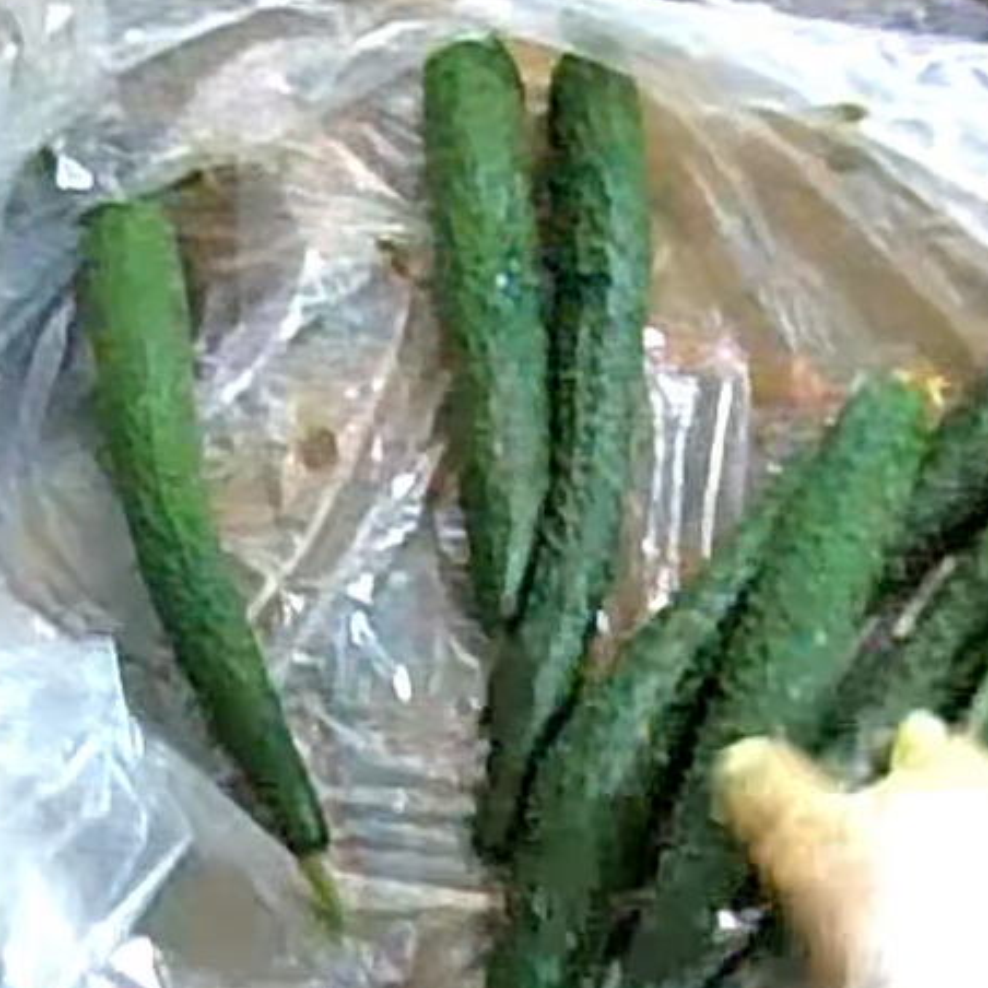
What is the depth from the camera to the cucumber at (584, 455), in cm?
62.4
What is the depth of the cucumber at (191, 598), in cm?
61.6
